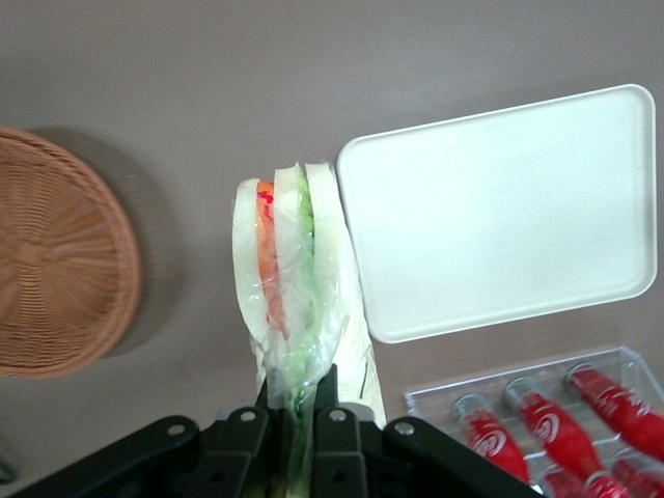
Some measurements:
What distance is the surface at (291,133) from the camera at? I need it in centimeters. 48.1
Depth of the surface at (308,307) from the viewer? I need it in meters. 0.155
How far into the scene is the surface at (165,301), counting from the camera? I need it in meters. 0.524
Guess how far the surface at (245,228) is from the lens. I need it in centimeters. 17.1
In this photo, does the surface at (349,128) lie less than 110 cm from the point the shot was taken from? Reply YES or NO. YES
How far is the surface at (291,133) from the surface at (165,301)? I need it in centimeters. 27.0
